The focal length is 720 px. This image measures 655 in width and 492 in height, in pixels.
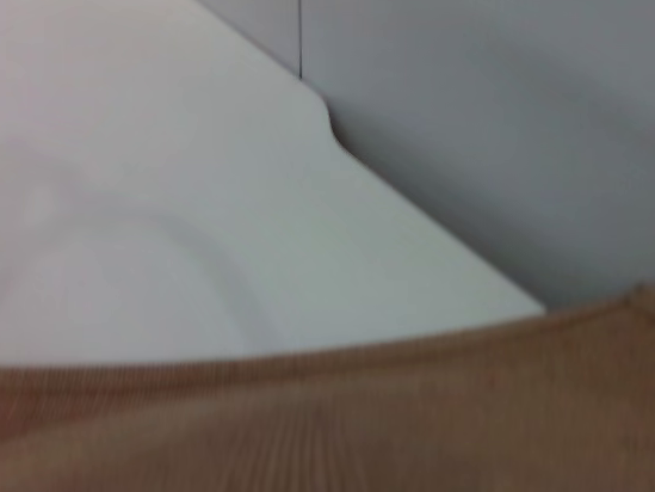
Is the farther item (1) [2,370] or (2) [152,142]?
(2) [152,142]

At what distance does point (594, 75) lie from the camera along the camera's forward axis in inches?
12.12

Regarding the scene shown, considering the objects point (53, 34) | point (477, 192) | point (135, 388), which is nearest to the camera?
point (135, 388)

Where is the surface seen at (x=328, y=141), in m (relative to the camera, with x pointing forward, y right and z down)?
(0.443, 0.001, -0.064)

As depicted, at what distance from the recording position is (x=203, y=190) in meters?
0.412

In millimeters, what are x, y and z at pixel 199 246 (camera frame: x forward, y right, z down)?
(382, -68, 0)

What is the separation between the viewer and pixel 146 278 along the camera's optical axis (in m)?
0.366

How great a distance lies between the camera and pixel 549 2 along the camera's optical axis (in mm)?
308

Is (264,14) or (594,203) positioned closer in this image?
(594,203)

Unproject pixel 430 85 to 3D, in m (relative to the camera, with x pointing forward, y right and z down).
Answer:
(0.394, 0.056, -0.087)

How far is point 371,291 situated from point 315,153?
112 millimetres

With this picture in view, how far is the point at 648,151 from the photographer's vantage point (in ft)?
1.000

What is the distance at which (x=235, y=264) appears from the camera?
0.373 metres

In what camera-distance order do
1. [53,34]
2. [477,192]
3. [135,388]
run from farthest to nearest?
[53,34], [477,192], [135,388]

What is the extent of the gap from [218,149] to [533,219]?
0.615 ft

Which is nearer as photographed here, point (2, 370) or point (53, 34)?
point (2, 370)

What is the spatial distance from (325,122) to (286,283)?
0.444ft

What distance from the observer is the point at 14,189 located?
0.411 meters

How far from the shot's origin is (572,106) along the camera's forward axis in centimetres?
32.5

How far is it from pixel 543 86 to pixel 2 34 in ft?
1.267

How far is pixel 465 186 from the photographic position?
1.347 feet

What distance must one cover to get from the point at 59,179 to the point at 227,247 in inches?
4.49

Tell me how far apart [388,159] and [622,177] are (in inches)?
6.49
